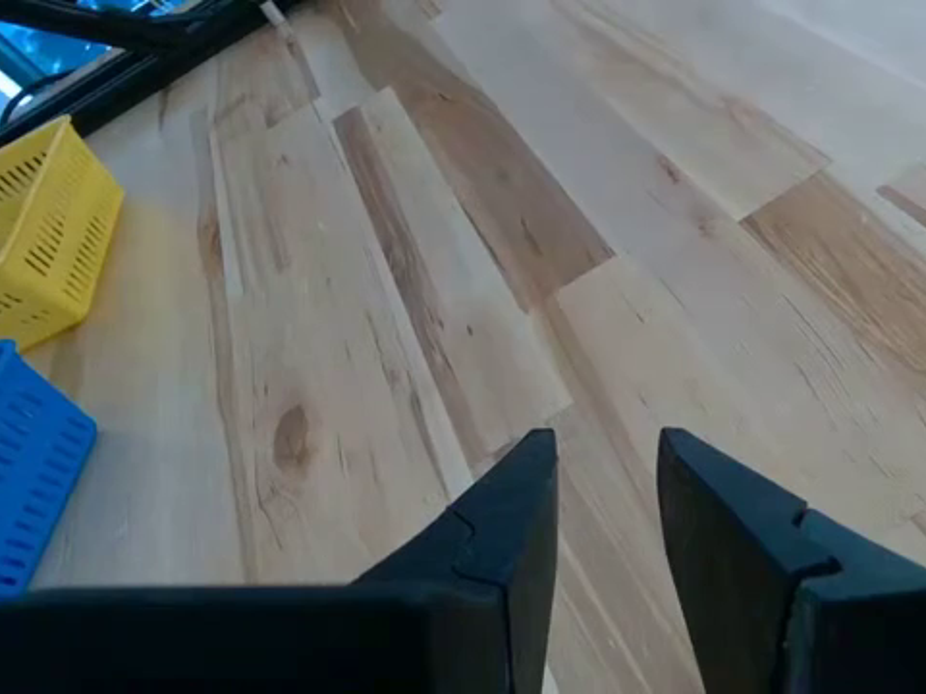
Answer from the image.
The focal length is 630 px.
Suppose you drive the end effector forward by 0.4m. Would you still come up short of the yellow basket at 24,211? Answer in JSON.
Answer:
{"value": false}
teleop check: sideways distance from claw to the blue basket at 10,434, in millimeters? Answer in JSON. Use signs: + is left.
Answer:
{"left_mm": 241}
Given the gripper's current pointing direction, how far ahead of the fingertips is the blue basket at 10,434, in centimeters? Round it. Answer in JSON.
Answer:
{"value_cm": 14}
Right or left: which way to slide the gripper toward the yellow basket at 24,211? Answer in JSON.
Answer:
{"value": "left"}
